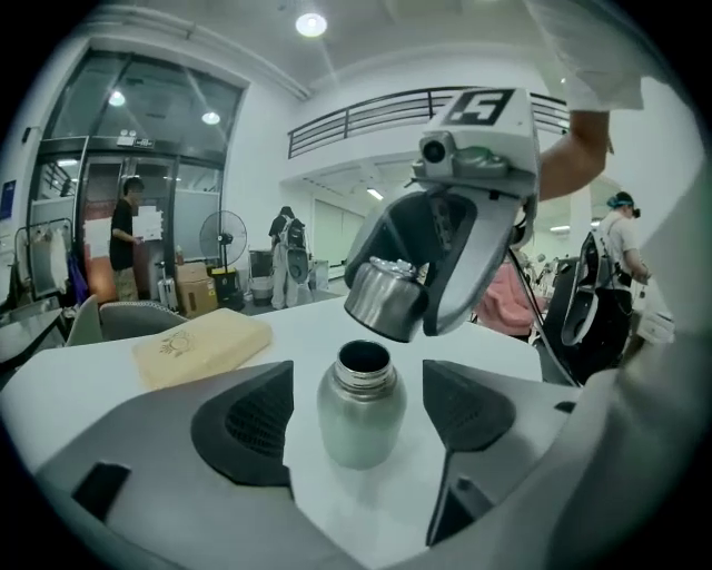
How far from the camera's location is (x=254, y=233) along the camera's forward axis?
279.7 centimetres

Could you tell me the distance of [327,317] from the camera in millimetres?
440

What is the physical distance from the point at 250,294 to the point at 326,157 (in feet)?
9.071

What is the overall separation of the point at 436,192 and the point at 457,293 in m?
0.091

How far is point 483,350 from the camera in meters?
0.287

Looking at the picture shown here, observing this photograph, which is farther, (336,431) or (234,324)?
(234,324)

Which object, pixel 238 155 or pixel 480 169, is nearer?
pixel 480 169

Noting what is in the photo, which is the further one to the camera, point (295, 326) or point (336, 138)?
point (336, 138)

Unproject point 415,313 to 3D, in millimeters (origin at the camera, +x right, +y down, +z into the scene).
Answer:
(33, 18, 94)

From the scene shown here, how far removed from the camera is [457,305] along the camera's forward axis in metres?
0.082

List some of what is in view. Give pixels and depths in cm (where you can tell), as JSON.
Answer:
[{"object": "white table", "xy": [279, 328], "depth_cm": 36.1}, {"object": "lid", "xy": [388, 294], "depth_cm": 9.2}, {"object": "tan wooden block", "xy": [199, 345]}, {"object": "grey chair", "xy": [129, 321]}, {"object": "steel travel cup", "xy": [359, 405], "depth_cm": 8.8}]

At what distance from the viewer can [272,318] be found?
403 millimetres

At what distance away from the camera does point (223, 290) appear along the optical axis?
2259 millimetres

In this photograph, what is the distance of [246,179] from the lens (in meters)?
2.447

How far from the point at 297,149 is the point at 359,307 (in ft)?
13.624

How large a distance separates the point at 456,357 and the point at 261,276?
289.7 cm

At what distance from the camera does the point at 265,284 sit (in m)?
2.388

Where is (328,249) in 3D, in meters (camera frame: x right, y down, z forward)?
(-0.849, -0.929, 4.643)
